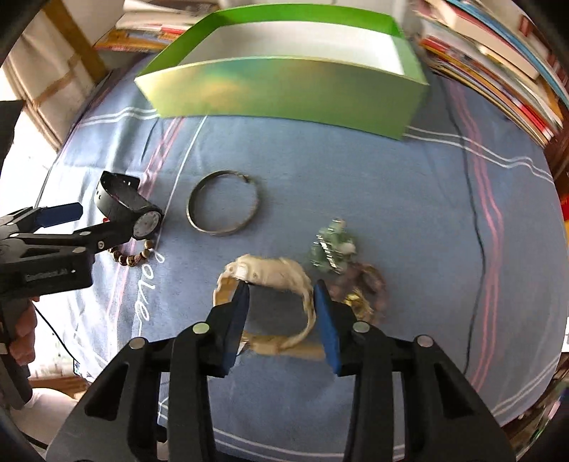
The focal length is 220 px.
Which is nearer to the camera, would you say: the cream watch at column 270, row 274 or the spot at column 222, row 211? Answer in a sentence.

When the cream watch at column 270, row 274 and the spot at column 222, row 211 are compared by distance to the camera, the closer is the cream watch at column 270, row 274.

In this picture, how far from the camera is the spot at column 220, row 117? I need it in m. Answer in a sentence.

From the lens, the spot at column 220, row 117 is about 0.207 m away.

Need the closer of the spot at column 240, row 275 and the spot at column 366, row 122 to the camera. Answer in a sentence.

The spot at column 240, row 275 and the spot at column 366, row 122 differ in depth, and the closer of them is the spot at column 240, row 275.

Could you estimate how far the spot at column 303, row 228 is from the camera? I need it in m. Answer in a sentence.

The range from the camera to the spot at column 303, row 228 is 0.162 m.

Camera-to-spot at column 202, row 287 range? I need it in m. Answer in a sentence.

The picture puts the spot at column 202, row 287 at a depth of 0.157 m.

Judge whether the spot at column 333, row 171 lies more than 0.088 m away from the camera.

Yes

